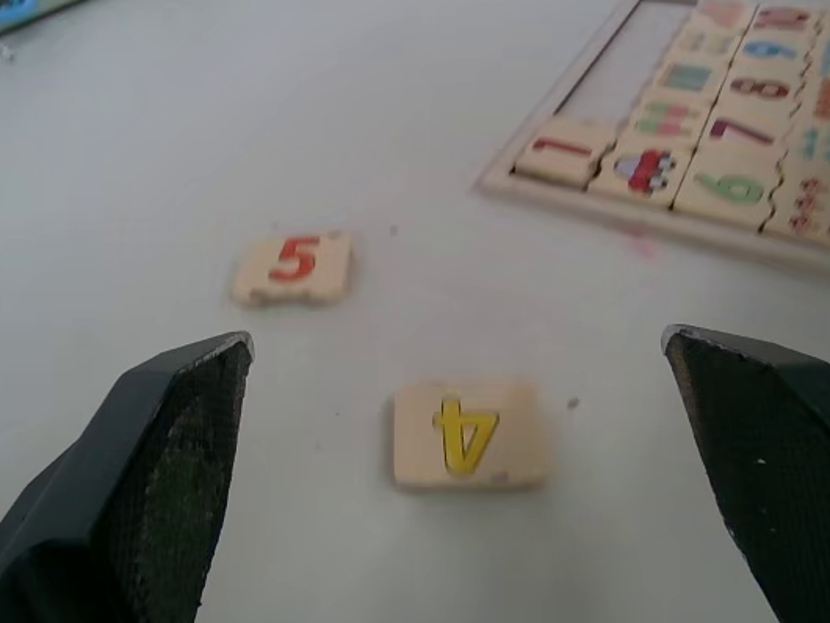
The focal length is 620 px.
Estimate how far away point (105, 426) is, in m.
0.066
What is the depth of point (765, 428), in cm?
7.5
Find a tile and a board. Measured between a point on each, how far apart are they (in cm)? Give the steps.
Tile: at (462, 434), depth ≈ 14.2 cm
Board: at (758, 102), depth ≈ 23.7 cm
Gap in the image plane ≈ 16.3 cm
Depth gap = 23.7 − 14.2 = 9.5 cm
Distance = √(gap in the image plane² + depth gap²) = √(16.3² + 9.5²) = 18.9 cm
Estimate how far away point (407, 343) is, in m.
0.170
